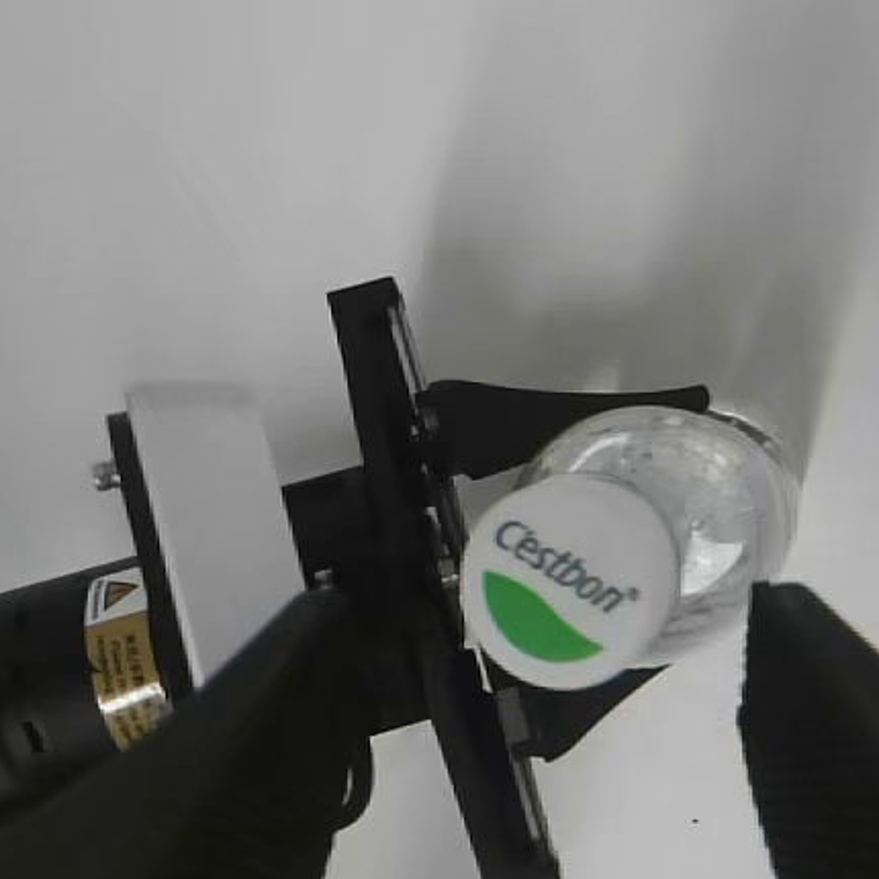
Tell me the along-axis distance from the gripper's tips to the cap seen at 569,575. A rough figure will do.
33 mm
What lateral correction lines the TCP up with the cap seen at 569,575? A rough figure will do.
4 mm to the right
